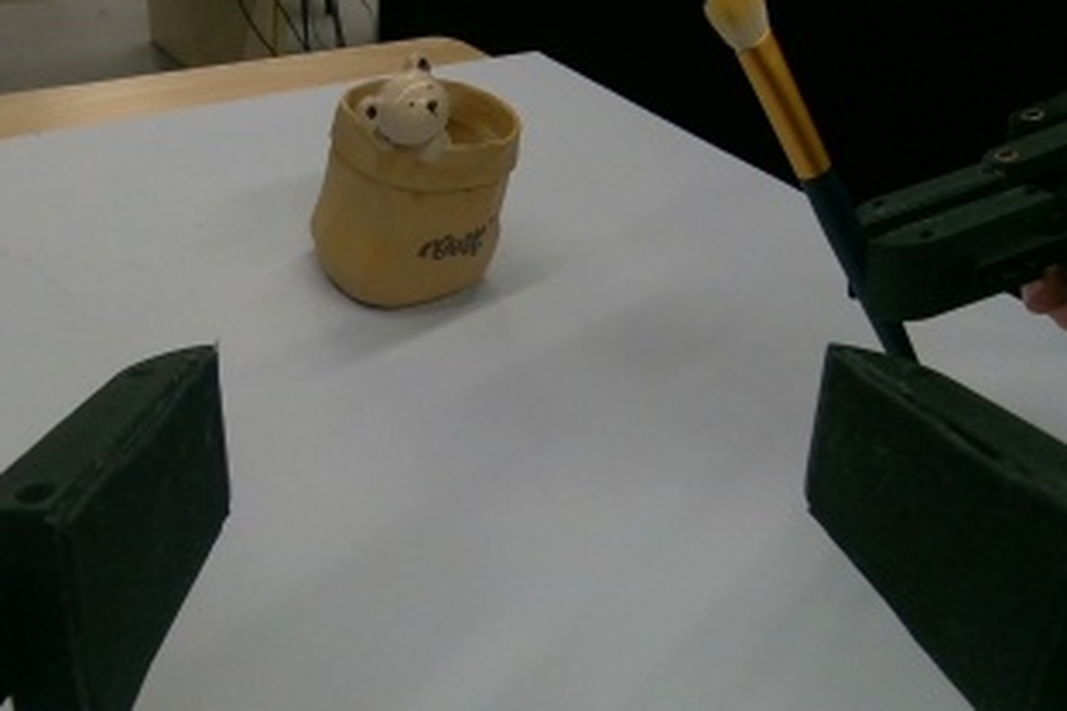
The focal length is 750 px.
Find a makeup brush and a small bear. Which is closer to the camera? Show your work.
Makeup brush: at (736, 8), depth ~ 14.7 cm
Small bear: at (408, 107), depth ~ 26.3 cm
Compare the depths: 14.7 < 26.3
Closer to the camera: makeup brush
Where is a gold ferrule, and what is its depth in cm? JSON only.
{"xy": [764, 66], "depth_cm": 15.5}
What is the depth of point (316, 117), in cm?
46.1
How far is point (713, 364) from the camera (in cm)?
33.7
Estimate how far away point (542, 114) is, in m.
0.524
